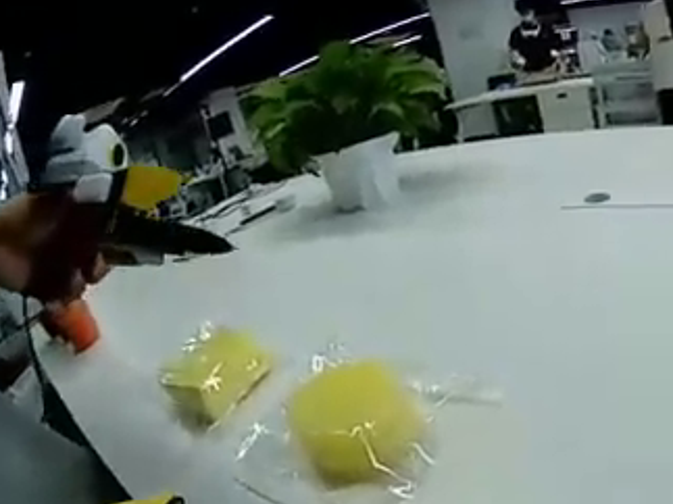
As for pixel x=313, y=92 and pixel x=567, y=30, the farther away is pixel x=567, y=30.
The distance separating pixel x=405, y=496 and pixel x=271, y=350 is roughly 26 centimetres.
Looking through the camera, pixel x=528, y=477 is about 20 centimetres away.
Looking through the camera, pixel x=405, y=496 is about 21 centimetres away.
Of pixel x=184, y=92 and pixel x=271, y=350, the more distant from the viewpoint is pixel x=184, y=92.
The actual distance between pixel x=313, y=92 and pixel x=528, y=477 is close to 71 centimetres.
